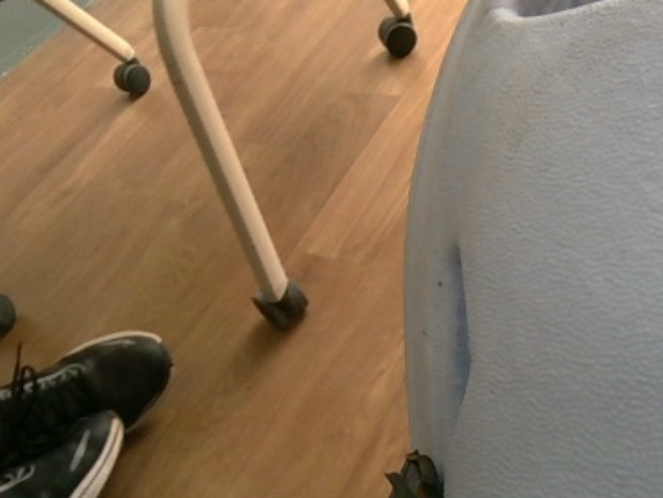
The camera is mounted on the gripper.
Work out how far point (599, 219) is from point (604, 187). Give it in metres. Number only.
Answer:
0.003
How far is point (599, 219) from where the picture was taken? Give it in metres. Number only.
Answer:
0.068
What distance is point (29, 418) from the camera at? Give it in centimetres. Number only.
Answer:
66.0
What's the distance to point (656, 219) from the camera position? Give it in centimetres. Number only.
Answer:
6.5
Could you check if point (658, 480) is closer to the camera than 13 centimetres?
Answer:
Yes
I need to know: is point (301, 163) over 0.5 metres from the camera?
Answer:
Yes
